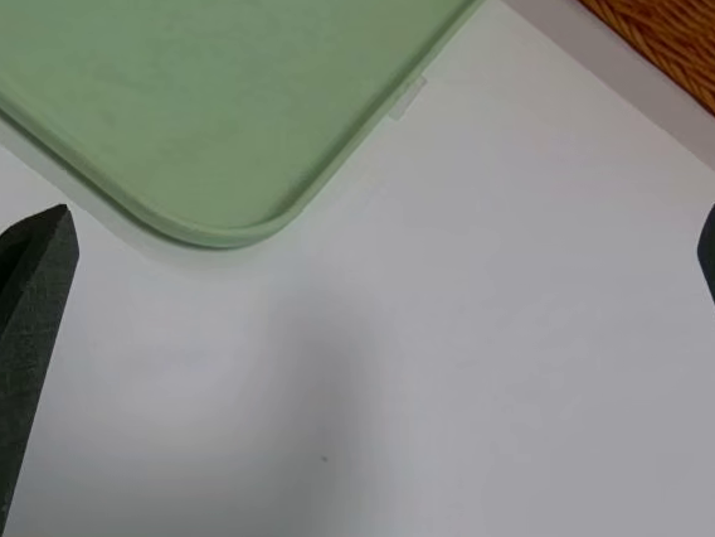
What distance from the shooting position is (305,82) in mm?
287

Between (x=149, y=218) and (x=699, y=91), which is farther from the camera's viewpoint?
(x=699, y=91)

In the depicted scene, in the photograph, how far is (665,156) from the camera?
368 millimetres

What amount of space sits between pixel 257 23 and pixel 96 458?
0.552 feet

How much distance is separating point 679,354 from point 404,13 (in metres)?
0.169

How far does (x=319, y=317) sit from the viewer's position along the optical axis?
0.242 meters

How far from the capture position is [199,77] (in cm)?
26.6

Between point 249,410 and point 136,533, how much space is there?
44 millimetres

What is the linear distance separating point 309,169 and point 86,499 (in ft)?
0.417

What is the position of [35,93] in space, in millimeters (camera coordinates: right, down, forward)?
(-95, -51, 235)

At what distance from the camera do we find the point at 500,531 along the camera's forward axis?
0.233 m

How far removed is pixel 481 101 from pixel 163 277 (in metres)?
0.163

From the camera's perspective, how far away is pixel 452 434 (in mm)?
243

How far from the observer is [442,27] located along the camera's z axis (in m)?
0.340

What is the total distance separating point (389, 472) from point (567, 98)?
7.92 inches

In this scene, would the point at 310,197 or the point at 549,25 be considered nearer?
the point at 310,197

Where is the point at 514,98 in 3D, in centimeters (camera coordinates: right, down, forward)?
(6.4, -7.0, 34.1)

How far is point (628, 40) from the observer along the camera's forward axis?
405 mm

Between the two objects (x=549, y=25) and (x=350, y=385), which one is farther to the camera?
(x=549, y=25)

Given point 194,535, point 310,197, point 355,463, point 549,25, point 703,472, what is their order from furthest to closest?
point 549,25 → point 703,472 → point 310,197 → point 355,463 → point 194,535

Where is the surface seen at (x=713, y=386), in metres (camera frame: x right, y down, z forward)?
(0.129, 0.043, 0.305)

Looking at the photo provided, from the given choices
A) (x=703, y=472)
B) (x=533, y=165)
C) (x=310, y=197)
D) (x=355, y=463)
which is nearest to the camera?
(x=355, y=463)

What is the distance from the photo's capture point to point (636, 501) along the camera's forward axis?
0.857 feet
